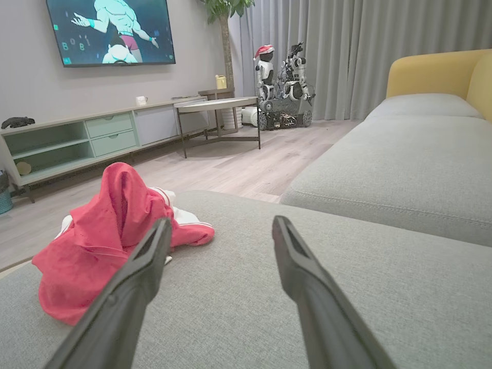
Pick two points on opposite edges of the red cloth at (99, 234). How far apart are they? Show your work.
True size ≈ 18.0 cm
Edges: (40, 301), (145, 185)
Size in the image = √((145 - 40)² + (301 - 185)²) = 156 px
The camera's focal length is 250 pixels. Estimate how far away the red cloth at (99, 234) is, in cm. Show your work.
Depth = focal length · true size / size in the image = 250 · 18.0 / 156 = 28.8 cm
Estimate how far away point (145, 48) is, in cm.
246.4
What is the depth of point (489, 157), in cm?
59.8
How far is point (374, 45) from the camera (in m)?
2.863
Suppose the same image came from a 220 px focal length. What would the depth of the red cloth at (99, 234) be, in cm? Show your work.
Depth = focal length · true size / size in the image = 220 · 18.0 / 156 = 25.4 cm
